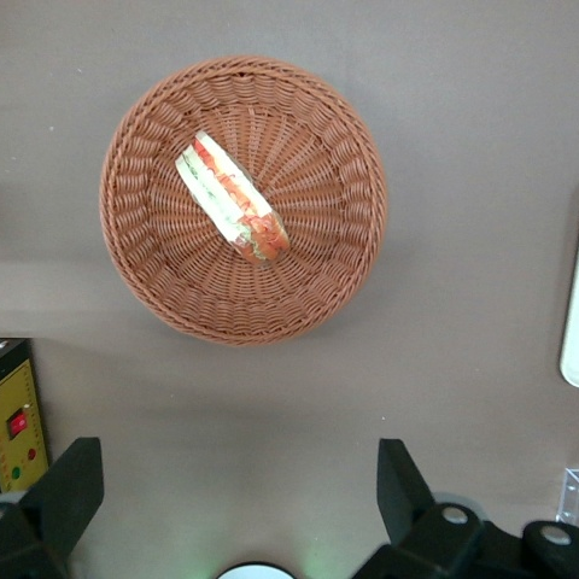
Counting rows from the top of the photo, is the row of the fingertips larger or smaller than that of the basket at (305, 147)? larger
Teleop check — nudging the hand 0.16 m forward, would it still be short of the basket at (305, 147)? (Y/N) Y
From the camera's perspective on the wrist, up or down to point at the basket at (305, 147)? up
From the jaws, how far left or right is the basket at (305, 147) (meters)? right by 0.044
